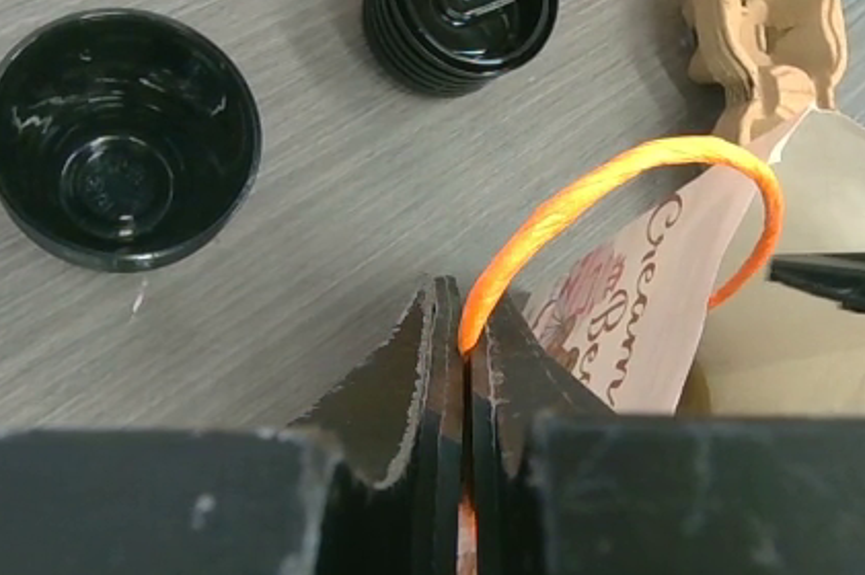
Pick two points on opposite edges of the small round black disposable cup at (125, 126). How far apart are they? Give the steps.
True size ≈ 9.0 cm
Endpoints: (35, 241), (199, 35)
Apparent size = sqrt((199 - 35)^2 + (241 - 35)^2) = 263 px
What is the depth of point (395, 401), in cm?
8.7
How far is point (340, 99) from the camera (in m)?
0.440
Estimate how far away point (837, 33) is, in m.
0.527
